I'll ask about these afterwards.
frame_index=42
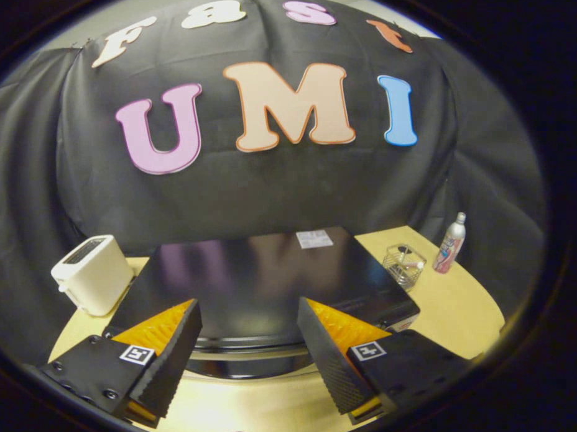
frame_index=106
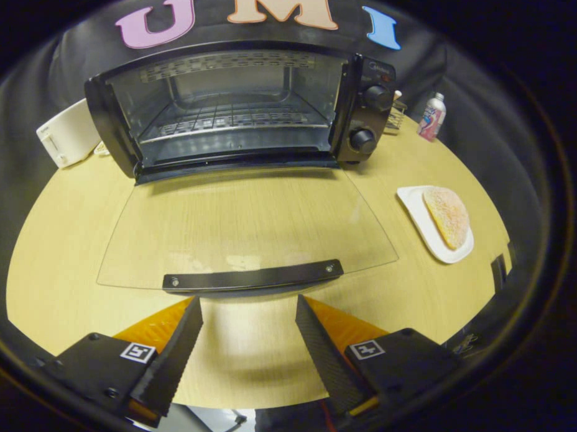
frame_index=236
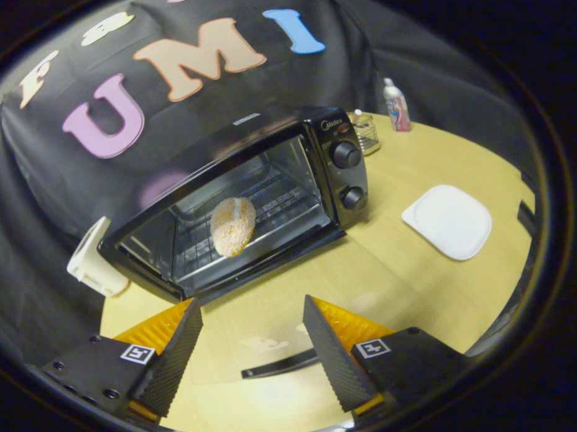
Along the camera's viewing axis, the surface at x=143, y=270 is 19.1 cm out.
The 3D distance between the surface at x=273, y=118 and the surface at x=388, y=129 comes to 49.5 cm.
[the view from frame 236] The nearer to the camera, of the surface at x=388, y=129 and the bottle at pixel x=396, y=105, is the bottle at pixel x=396, y=105.
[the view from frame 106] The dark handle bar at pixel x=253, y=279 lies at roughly 15.7 cm from the camera.
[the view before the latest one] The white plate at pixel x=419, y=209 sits 24.7 cm from the camera.
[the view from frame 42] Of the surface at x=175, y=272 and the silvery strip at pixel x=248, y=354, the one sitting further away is the surface at x=175, y=272.
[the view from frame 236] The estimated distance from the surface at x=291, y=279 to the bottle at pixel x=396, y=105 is 53.1 cm.
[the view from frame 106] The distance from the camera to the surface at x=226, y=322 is 14.4 cm.
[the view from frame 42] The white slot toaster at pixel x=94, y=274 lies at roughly 25.8 cm from the camera.
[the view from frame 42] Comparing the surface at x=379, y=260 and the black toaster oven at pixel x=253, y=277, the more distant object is the surface at x=379, y=260.
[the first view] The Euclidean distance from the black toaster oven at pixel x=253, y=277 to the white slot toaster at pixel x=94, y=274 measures 36.3 cm.
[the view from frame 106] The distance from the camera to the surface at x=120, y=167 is 18.0 cm.
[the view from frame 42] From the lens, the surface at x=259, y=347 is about 13.2 cm away.
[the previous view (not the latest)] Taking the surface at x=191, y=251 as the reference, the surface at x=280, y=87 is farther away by 16.0 cm.
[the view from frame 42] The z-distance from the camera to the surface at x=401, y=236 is 64.1 cm.
